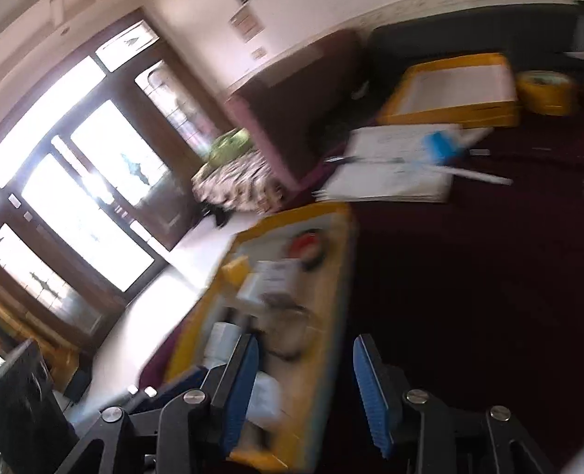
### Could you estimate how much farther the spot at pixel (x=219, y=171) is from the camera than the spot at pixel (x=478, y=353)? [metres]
2.23

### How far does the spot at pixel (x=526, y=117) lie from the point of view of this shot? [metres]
0.31

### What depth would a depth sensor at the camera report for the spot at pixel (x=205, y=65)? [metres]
2.70

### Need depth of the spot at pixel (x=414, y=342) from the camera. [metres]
0.21

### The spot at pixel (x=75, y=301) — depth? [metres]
2.41

